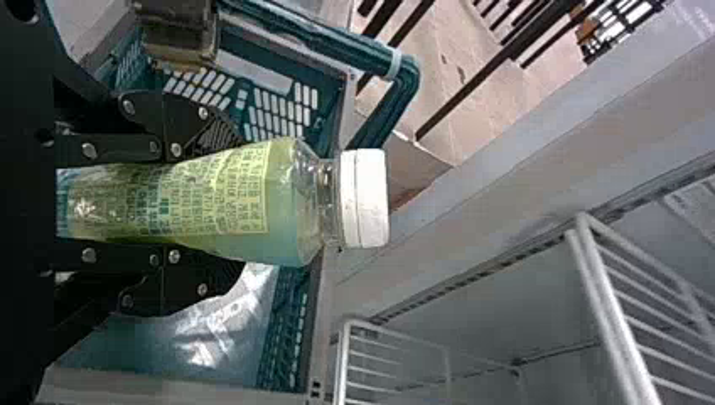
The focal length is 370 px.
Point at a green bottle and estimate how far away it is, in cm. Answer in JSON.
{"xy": [257, 203], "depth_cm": 13.5}
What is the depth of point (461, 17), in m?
2.330
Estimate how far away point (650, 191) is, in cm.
24.8
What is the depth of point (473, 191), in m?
0.265
